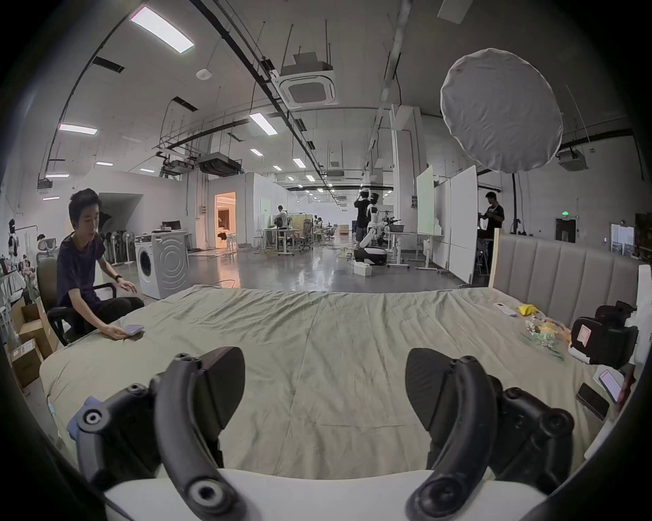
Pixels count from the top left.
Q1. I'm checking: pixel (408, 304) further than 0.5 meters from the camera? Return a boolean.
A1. True

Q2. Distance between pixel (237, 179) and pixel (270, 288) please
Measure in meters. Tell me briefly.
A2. Roughly 5.90 meters in a straight line.

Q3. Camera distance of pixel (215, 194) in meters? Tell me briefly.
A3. Roughly 6.61 meters from the viewpoint.

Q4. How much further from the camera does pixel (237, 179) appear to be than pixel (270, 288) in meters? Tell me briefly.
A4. The gap is 3.89 meters.

